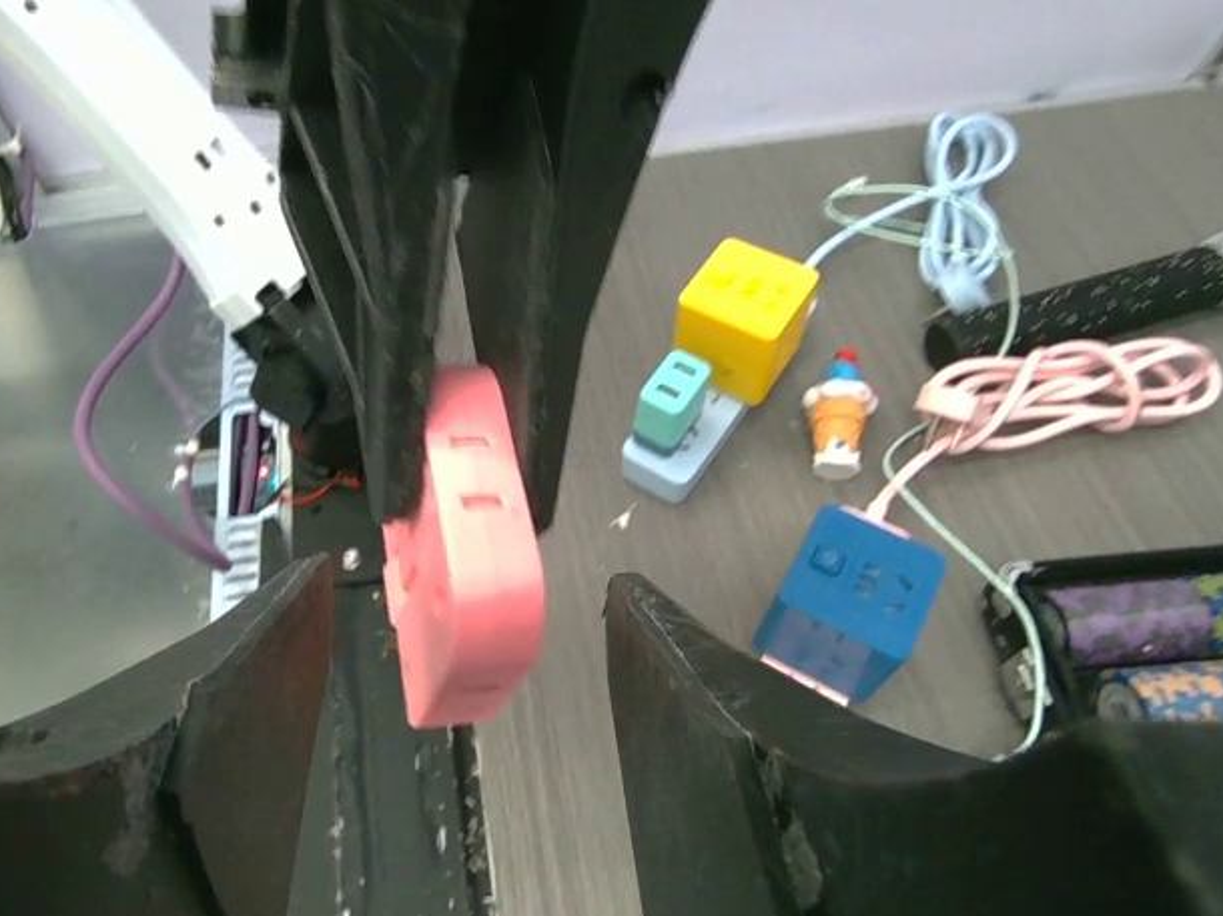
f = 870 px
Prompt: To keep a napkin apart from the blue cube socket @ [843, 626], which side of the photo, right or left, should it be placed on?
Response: left

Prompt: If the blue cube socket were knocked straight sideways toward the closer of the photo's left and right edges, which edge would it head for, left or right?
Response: right

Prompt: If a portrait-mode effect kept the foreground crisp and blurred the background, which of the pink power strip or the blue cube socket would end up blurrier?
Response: the blue cube socket

